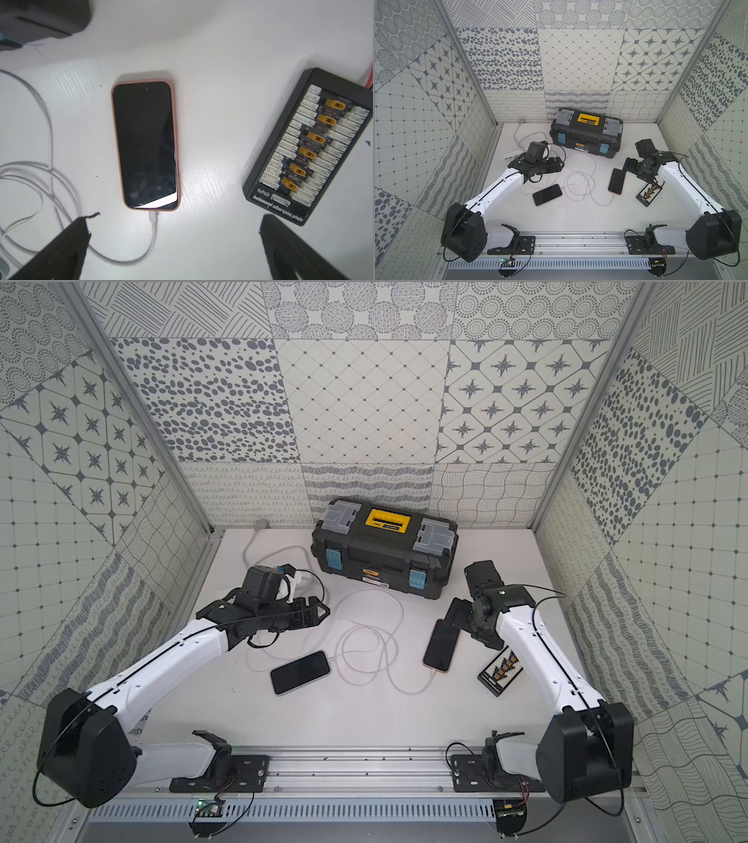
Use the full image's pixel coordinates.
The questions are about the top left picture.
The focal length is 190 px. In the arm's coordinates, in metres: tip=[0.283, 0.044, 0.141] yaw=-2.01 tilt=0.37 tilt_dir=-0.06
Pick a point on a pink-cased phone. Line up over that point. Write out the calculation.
Pink-cased phone: pixel (146, 145)
Spot straight below the gripper: (189, 154)
Gap right in the picture: about -0.051 m
Gap up in the picture: about 0.010 m
Picture right, in the arm's axes = (cos(yaw), sin(yaw)) = (cos(-2.01), sin(-2.01)) = (-0.425, -0.905)
Picture up, in the arm's axes = (-sin(yaw), cos(yaw)) = (0.905, -0.425)
Move = gap right * picture right + gap up * picture up = -0.051 * (-0.425, -0.905) + 0.010 * (0.905, -0.425) = (0.031, 0.042) m
New position = tip + move = (0.283, 0.044) + (0.031, 0.042) = (0.314, 0.086) m
Length of the move = sqrt(0.031^2 + 0.042^2) = 0.052 m
Lined up before moving (within 0.02 m)? 0.052 >= 0.02, so no
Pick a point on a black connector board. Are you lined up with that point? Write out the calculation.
Black connector board: pixel (313, 148)
Spot straight below the gripper: (189, 154)
Gap right in the picture: about 0.123 m
Gap up in the picture: about 0.017 m
Picture right, in the arm's axes = (cos(yaw), sin(yaw)) = (cos(-2.01), sin(-2.01)) = (-0.425, -0.905)
Picture up, in the arm's axes = (-sin(yaw), cos(yaw)) = (0.905, -0.425)
Move = gap right * picture right + gap up * picture up = 0.123 * (-0.425, -0.905) + 0.017 * (0.905, -0.425) = (-0.037, -0.119) m
New position = tip + move = (0.283, 0.044) + (-0.037, -0.119) = (0.246, -0.075) m
Length of the move = sqrt((-0.037)^2 + (-0.119)^2) = 0.125 m
Lined up (within 0.02 m)? 0.125 >= 0.02, so no
